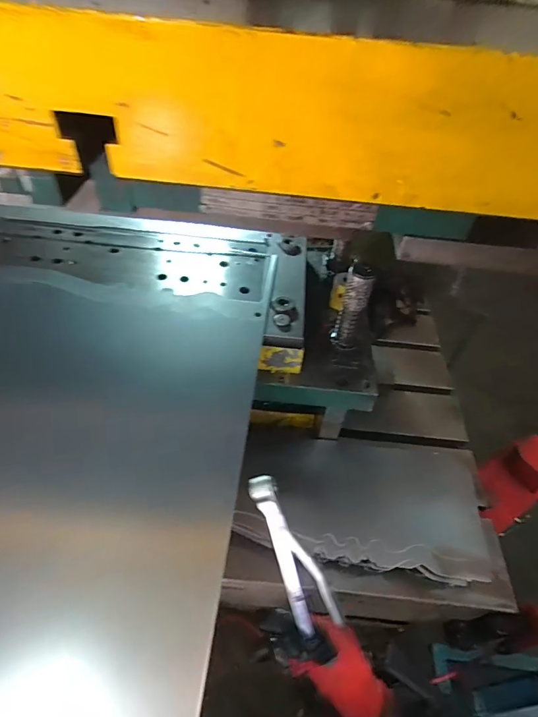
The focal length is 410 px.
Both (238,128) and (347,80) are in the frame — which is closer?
(347,80)

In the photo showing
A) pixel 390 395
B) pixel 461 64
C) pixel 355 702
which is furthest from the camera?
pixel 390 395

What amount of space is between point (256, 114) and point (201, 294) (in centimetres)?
47.1

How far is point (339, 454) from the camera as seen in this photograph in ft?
2.616

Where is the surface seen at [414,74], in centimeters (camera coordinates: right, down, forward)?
(7.8, -15.2, 21.9)

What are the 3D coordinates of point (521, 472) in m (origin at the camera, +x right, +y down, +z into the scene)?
(0.717, 0.324, 1.160)

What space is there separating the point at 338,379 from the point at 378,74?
1.700 feet

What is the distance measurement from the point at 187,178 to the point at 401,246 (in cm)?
19.0

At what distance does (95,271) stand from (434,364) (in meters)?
0.798

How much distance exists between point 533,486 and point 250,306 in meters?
1.014

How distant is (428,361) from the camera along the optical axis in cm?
103.3

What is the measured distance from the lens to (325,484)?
81.2 cm

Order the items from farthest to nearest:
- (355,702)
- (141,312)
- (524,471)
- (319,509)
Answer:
(524,471) > (319,509) > (141,312) > (355,702)

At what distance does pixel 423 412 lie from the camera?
37.63 inches

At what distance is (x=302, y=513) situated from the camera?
0.817 metres

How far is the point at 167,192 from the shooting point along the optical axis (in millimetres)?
340

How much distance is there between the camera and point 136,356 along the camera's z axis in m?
0.751

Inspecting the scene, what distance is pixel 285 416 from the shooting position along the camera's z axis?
82.4 cm

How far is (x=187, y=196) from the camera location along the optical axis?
13.36 inches

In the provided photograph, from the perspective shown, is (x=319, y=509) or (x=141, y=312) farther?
(x=319, y=509)

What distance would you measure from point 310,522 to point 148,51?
0.778 meters

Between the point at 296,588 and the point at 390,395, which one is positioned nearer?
the point at 296,588

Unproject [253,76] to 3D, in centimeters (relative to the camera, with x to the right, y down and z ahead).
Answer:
(-0.9, -15.9, 23.0)
